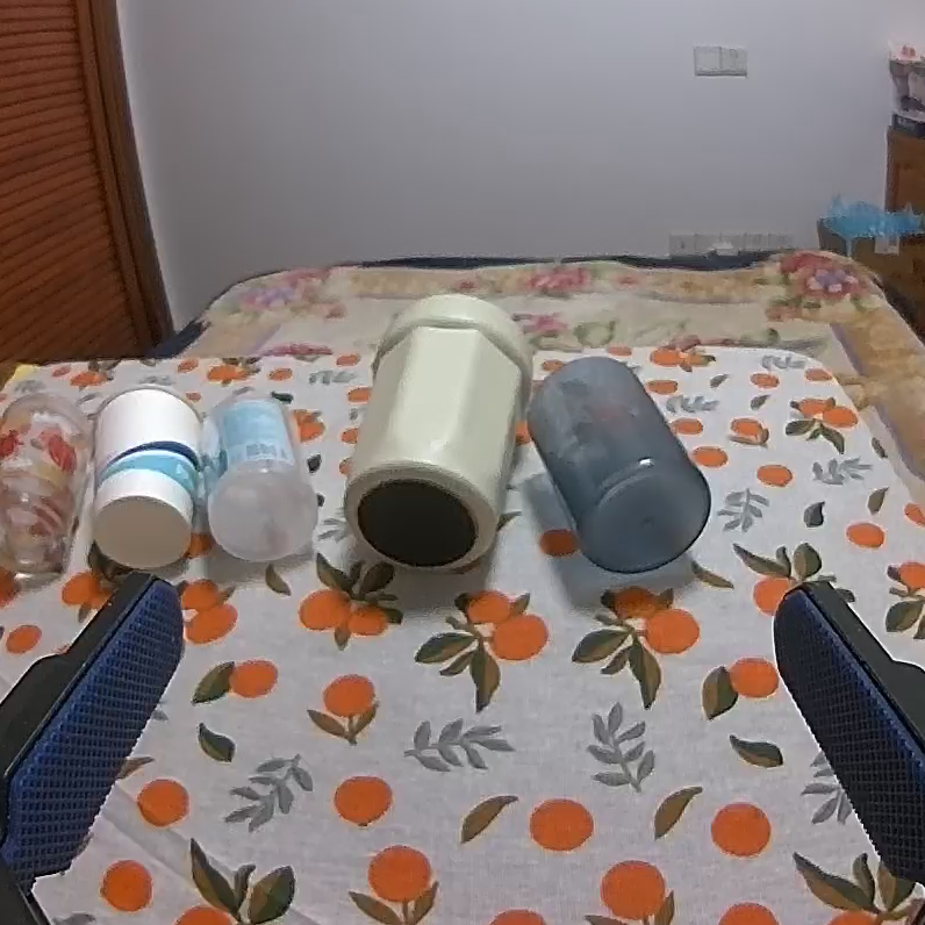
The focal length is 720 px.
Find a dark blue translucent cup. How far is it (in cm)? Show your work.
Location: (617, 460)
Endpoints: (561, 498), (672, 431)
Apparent span = √((672 − 561)² + (498 − 431)²) = 130 px
Actual span ≈ 5.7 cm
Distance = focal length × actual span / apparent span = 720 × 5.7 / 130 = 31.6 cm
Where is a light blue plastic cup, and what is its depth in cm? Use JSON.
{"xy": [258, 472], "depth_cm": 31.9}
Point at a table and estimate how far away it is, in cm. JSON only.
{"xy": [450, 777], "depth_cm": 22.5}
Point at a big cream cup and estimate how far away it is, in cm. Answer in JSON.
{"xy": [435, 447], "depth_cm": 30.0}
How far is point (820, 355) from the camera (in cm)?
107.7
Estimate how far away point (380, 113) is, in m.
2.152
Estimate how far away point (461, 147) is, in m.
2.181
